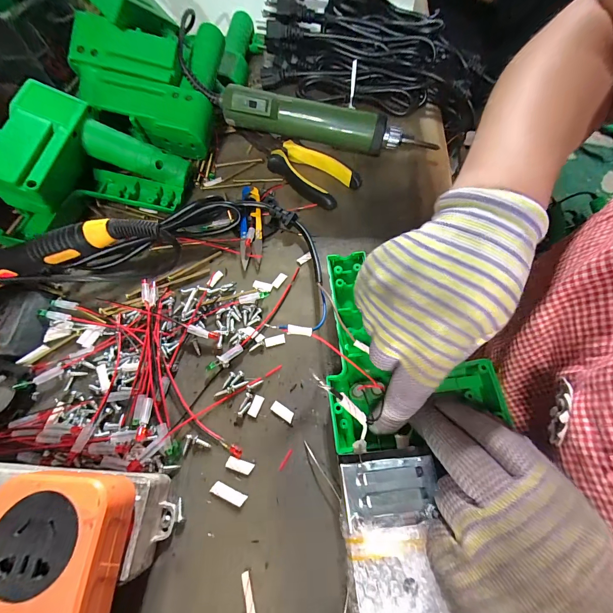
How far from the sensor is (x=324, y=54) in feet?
1.376

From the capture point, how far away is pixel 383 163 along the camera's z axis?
0.363 m

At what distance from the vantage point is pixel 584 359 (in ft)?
0.623

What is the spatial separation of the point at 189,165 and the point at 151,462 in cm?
28.0

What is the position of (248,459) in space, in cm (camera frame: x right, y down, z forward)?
(-4.2, 10.9, 21.9)

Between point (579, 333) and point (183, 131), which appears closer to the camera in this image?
point (579, 333)

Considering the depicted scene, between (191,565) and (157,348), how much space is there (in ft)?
0.496

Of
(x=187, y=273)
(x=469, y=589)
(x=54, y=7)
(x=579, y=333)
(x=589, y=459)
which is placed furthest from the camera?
(x=54, y=7)

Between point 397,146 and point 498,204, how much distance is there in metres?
0.222

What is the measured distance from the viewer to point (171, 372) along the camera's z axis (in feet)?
0.822

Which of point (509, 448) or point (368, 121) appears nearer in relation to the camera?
point (509, 448)

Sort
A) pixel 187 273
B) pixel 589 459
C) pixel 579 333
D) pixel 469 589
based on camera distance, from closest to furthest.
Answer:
pixel 469 589
pixel 589 459
pixel 579 333
pixel 187 273

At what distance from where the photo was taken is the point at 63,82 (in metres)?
0.350

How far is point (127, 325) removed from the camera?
26.7 centimetres

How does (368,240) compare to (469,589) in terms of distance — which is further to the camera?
(368,240)

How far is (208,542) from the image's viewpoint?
0.651 ft

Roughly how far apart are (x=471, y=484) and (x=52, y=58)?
541mm

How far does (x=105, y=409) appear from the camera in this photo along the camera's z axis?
23.5cm

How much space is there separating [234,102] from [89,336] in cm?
27.8

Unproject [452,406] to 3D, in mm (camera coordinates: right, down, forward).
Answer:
(94, 64, 198)

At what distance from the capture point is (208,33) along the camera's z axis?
0.366 metres

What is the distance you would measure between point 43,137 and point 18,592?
0.327 meters

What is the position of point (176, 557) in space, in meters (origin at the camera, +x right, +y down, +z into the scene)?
(-0.083, 0.160, 0.196)
